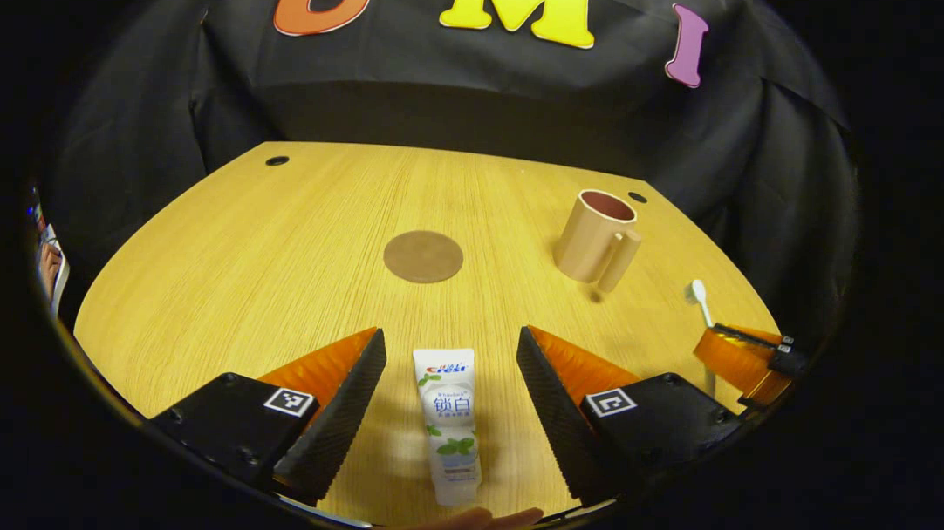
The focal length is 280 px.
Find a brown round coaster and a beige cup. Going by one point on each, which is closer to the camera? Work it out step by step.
Brown round coaster: at (422, 254), depth ≈ 31.0 cm
Beige cup: at (597, 246), depth ≈ 26.6 cm
Comparison: 26.6 < 31.0
Answer: beige cup
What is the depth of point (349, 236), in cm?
32.1
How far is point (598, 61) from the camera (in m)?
0.455
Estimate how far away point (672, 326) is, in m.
0.236
